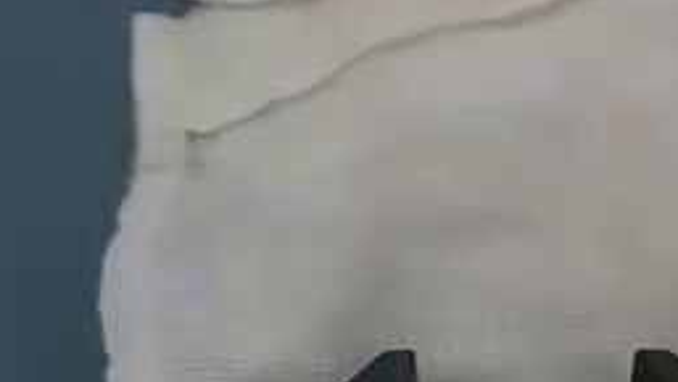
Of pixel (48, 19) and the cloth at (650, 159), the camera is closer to the cloth at (650, 159).
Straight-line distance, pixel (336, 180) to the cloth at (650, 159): 4.9 cm.
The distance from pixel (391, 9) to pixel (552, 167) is 3.8 cm.
